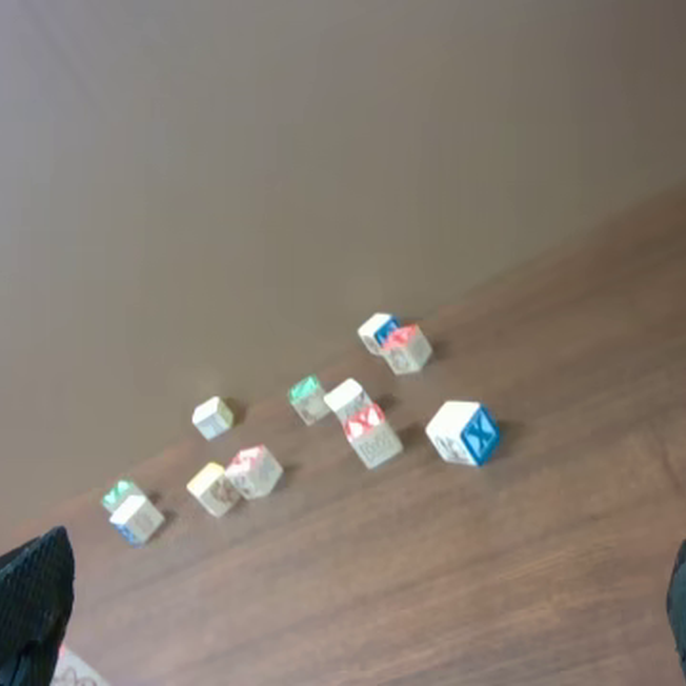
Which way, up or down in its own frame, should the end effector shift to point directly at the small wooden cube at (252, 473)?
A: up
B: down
B
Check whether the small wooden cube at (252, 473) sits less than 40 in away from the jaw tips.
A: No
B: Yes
B
